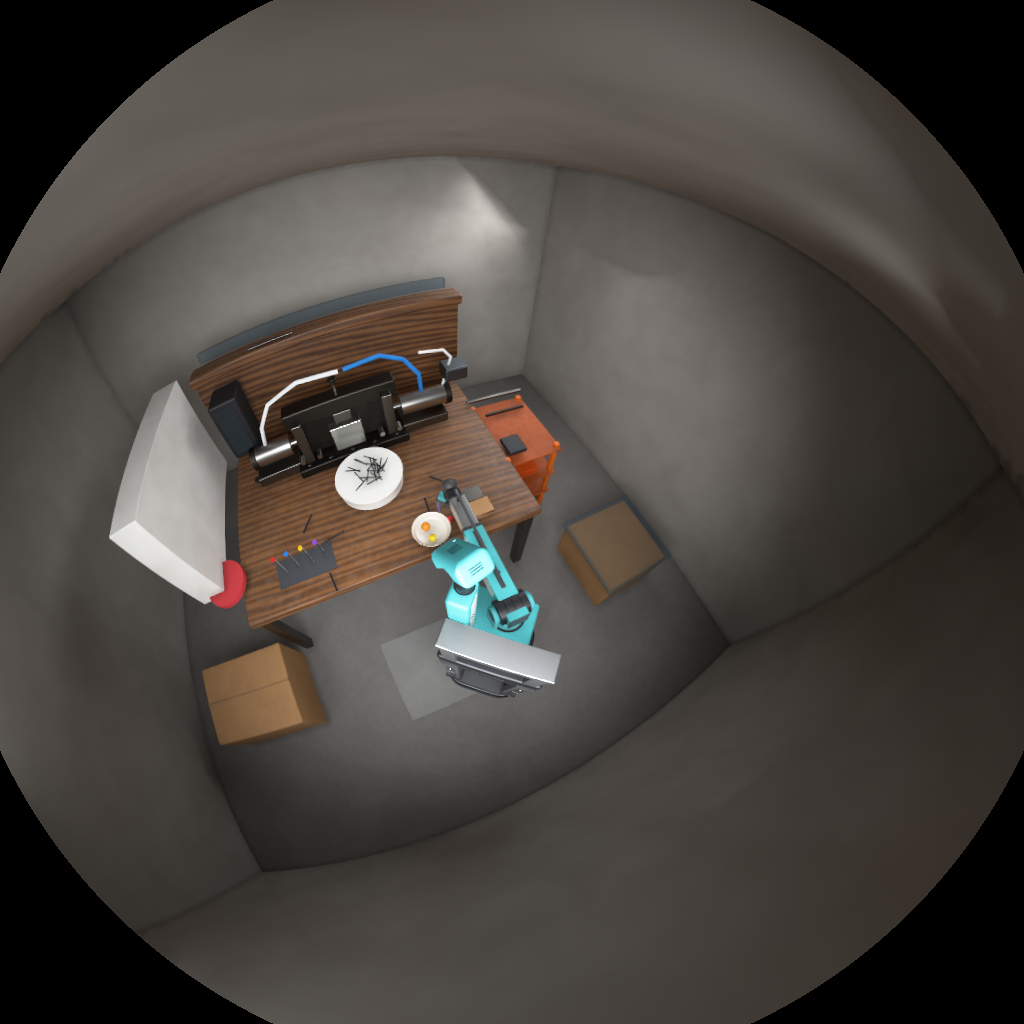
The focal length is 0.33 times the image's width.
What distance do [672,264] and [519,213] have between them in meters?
1.590

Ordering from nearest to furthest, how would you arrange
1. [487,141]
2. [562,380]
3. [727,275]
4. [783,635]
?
[487,141] → [727,275] → [783,635] → [562,380]

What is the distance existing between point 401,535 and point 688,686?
7.956 ft

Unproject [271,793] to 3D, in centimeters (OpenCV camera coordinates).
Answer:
(-175.5, 205.4, 142.0)

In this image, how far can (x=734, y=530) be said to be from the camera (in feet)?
7.064

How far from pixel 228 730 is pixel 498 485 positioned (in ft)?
8.155

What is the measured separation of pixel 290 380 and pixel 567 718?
10.032 ft

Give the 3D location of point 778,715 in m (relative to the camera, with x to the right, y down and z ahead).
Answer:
(1.115, 0.852, 0.932)

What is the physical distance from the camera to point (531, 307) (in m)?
3.312

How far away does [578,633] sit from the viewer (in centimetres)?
244.0

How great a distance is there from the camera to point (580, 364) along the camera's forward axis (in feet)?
10.056

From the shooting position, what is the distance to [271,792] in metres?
1.425

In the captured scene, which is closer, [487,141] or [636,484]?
[487,141]

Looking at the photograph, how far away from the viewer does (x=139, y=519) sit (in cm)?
83.3

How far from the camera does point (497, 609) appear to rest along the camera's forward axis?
1.301 meters

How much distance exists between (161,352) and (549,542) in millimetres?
3853

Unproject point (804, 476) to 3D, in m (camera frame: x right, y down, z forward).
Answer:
(1.758, -0.213, 1.509)

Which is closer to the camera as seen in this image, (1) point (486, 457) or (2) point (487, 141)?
(2) point (487, 141)

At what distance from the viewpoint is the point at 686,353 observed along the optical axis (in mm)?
1985

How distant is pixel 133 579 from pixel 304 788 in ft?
6.754

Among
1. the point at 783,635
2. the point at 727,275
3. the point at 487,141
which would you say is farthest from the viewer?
the point at 783,635

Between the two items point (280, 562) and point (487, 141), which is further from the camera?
point (280, 562)

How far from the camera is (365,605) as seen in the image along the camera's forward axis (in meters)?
2.365
